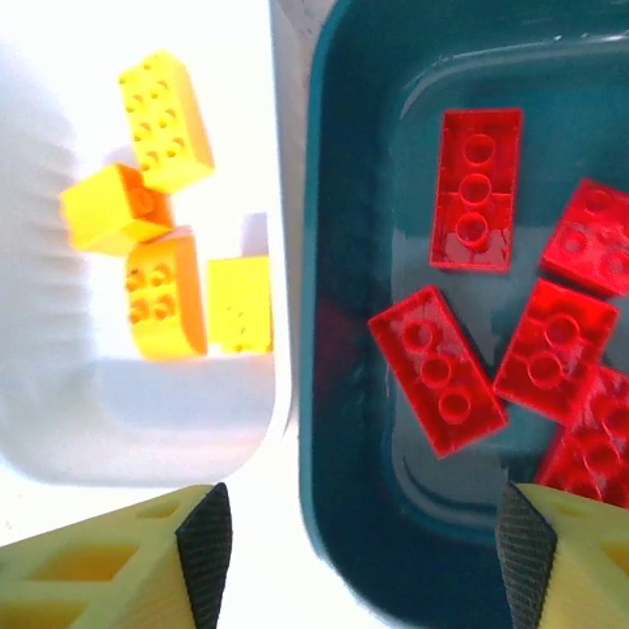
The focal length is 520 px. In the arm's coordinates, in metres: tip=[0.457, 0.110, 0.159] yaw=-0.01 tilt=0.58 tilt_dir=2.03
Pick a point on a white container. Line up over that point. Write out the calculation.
White container: pixel (119, 434)
Where the gripper would land: (447, 417)
Offset right in the picture ≈ -0.183 m
Offset up in the picture ≈ -0.019 m
Picture right, in the arm's axes = (cos(yaw), sin(yaw)) = (cos(-0.01), sin(-0.01)) = (1.000, -0.010)
Picture up, in the arm's axes = (-sin(yaw), cos(yaw)) = (0.010, 1.000)
Move = offset right × picture right + offset up × picture up = -0.183 × (1.000, -0.010) + (-0.019) × (0.010, 1.000) = (-0.183, -0.017) m
New position = tip + move = (0.457, 0.110) + (-0.183, -0.017) = (0.274, 0.093) m
Length of the move = √((-0.183)² + (-0.017)²) = 0.184 m
Already lined up (within 0.02 m)? 0.184 ≥ 0.02, so no
